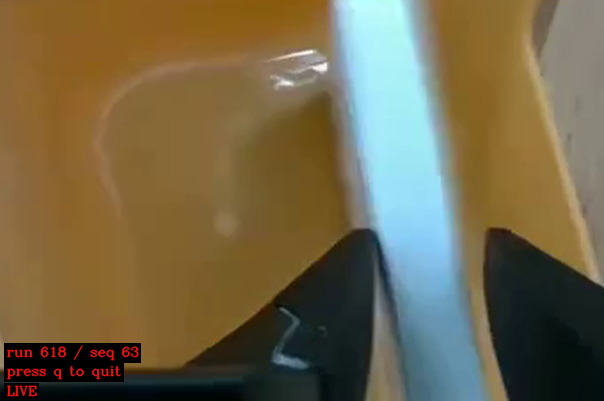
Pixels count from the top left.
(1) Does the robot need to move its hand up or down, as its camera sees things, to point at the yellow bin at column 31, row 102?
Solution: Up.
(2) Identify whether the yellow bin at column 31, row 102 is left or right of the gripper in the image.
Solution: Left.
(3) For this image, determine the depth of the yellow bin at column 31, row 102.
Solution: 13.5 cm.
